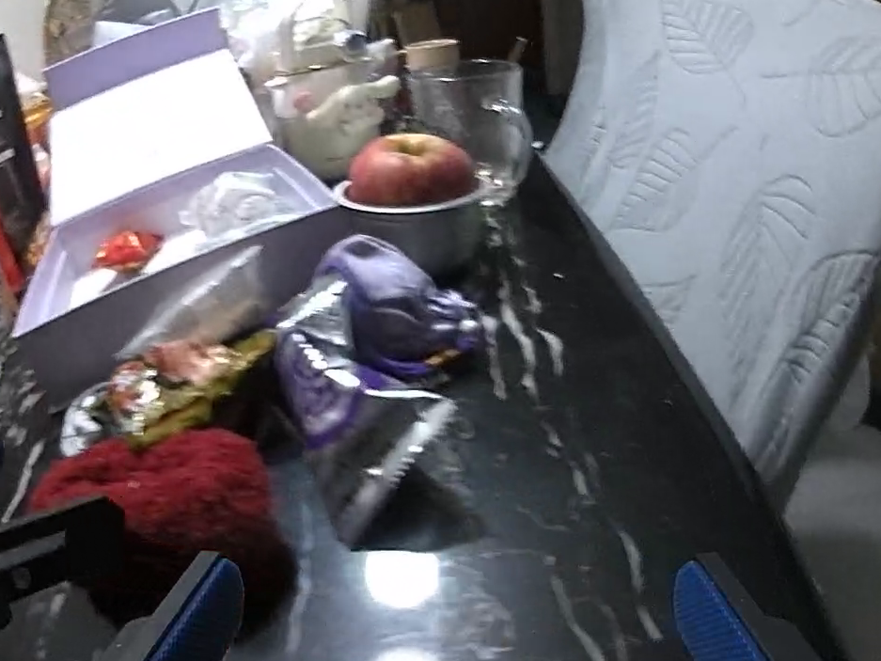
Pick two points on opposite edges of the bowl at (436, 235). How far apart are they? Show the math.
True span ≈ 7.6 cm
Opposite edges: (358, 228), (482, 233)
Apparent span = √((482 - 358)² + (233 - 228)²) = 124 px
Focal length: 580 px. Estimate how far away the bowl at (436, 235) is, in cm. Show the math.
Distance = focal length · true span / apparent span = 580 · 7.6 / 124 = 35.5 cm
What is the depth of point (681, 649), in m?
0.169
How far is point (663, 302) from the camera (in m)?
0.472
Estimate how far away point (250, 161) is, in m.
0.486
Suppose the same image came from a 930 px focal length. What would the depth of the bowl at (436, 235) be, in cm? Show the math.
Distance = focal length · true span / apparent span = 930 · 7.6 / 124 = 57.0 cm
